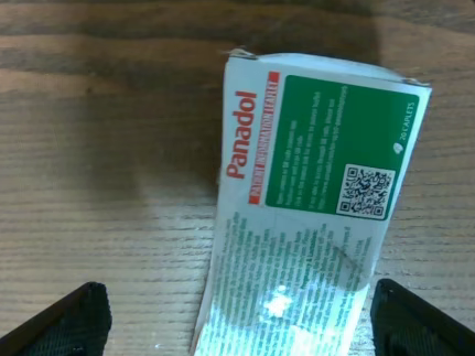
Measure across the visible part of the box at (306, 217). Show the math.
Actual span ~ 4.5 cm
Endpoints: (218, 208), (386, 227)
Span in the image = sqrt((386 - 218)**2 + (227 - 208)**2) = 169 px
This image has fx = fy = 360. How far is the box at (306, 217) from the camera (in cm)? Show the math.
Distance from the camera = focal length * actual span / span in the image = 360 * 4.5 / 169 = 9.6 cm
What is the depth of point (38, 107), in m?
0.126
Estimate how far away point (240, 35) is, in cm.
11.7
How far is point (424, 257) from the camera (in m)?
0.133
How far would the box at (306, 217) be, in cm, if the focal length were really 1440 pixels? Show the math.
Distance from the camera = focal length * actual span / span in the image = 1440 * 4.5 / 169 = 38.3 cm
